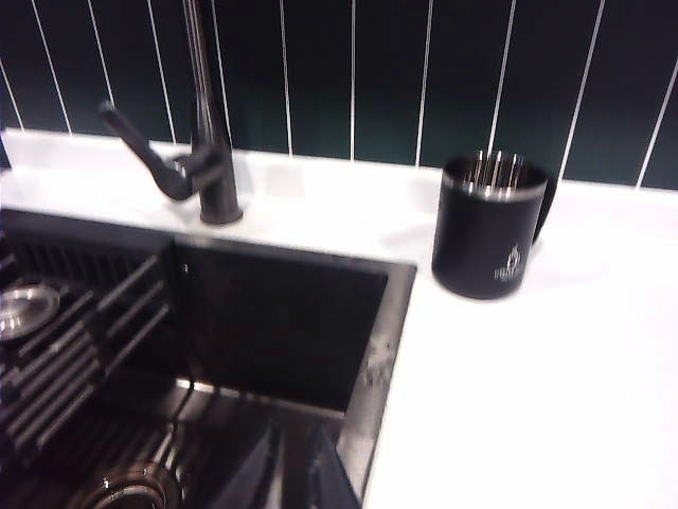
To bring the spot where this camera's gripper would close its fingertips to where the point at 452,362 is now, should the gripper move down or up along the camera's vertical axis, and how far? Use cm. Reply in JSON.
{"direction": "down", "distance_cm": 4.6}

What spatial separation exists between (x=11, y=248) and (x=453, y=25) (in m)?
0.537

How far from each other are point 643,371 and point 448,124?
300 millimetres

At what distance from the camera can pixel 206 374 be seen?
1.958 ft

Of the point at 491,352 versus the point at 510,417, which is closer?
the point at 510,417

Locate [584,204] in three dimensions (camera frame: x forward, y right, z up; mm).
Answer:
(517, 256, 52)

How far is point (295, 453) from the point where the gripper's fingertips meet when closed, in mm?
470

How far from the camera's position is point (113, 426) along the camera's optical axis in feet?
1.839

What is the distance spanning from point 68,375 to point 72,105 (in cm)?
38.9

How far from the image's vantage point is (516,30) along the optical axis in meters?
0.462

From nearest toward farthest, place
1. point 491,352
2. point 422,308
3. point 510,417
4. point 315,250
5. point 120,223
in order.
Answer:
point 510,417 < point 491,352 < point 422,308 < point 315,250 < point 120,223

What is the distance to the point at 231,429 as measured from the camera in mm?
554

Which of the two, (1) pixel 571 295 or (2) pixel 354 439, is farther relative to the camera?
(1) pixel 571 295

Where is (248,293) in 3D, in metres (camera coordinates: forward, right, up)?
(0.513, -0.103, -0.043)

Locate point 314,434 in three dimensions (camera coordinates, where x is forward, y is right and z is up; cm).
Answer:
(53.8, -3.4, -20.2)

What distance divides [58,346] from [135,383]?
0.243 metres

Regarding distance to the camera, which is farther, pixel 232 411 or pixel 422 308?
pixel 232 411

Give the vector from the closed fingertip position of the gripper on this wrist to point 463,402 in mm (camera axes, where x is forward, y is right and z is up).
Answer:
(238, 91, -66)

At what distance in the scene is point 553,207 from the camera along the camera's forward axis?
0.527 metres

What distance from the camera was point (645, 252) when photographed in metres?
0.501

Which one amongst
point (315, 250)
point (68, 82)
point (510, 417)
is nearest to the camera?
point (510, 417)

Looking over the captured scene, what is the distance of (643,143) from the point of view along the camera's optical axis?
19.07 inches

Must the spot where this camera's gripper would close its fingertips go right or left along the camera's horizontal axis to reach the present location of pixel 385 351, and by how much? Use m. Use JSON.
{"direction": "right", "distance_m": 0.040}

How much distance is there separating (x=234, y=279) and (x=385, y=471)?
280 millimetres

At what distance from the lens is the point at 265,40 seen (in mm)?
524

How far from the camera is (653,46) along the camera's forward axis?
0.440 metres

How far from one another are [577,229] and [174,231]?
1.464ft
